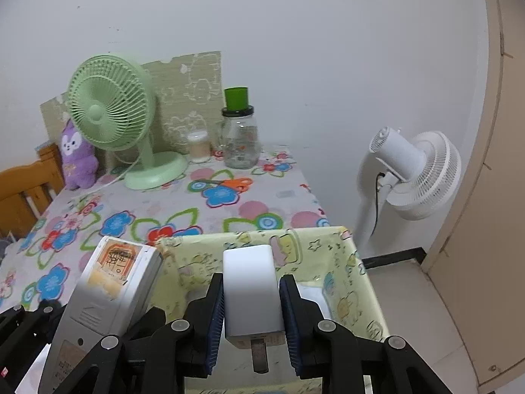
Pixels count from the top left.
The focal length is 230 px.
Operator: What would you say the width of the white rectangular plastic block near x=253, y=309 is (inches)?
Robot: 1.0 inches
Operator: The white fan near x=420, y=182 is how far from the green fan near x=112, y=91 (inches)?
Robot: 29.0 inches
